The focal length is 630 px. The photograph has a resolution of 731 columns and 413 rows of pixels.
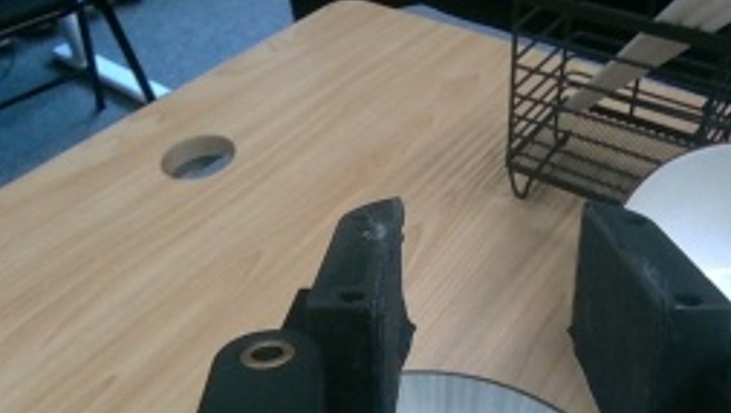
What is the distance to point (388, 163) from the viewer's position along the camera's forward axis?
41.3 centimetres

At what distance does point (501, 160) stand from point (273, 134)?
16.1cm

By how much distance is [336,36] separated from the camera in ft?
1.813

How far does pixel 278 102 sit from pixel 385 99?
8.0cm

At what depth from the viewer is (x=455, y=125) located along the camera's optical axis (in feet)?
1.436

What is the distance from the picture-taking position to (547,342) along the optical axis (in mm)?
294

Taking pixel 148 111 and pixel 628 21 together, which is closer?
pixel 628 21

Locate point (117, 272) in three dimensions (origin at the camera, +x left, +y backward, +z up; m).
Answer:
(0.137, -0.363, -0.037)

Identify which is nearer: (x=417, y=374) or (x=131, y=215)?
(x=417, y=374)

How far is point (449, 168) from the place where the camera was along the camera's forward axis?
40.1cm

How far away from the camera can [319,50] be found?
53.7cm

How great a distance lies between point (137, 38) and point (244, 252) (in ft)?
5.952

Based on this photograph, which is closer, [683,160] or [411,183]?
[683,160]

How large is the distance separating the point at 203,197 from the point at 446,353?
0.629 ft

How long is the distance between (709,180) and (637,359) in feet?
0.610

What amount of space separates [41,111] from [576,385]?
5.707ft

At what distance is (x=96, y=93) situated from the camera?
165.2 cm

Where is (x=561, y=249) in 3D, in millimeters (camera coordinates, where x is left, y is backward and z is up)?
(-110, -339, -24)

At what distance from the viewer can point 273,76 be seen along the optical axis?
51.1 centimetres

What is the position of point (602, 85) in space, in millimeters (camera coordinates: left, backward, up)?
(-128, -329, 66)

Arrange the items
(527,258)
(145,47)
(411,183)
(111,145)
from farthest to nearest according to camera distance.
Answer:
(145,47), (111,145), (411,183), (527,258)

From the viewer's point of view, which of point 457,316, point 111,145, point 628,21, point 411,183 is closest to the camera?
point 628,21

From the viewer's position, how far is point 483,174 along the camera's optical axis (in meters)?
0.395
